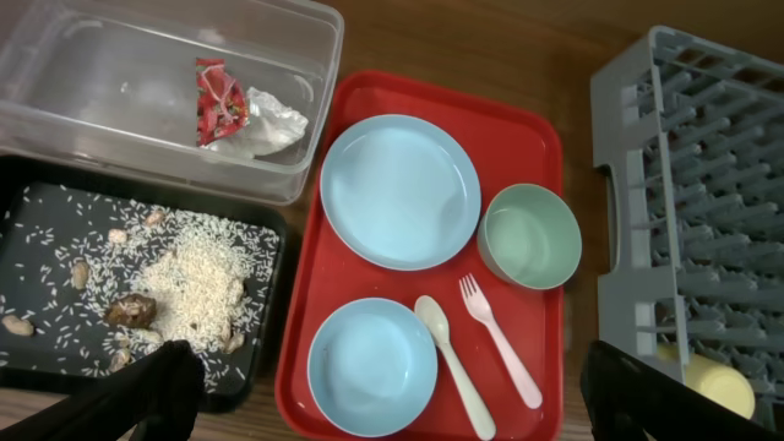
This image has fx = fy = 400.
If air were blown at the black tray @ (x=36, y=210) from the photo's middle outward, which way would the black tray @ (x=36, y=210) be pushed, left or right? Left.
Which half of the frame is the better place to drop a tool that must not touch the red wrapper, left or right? Right.
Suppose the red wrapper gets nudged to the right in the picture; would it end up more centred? Yes.
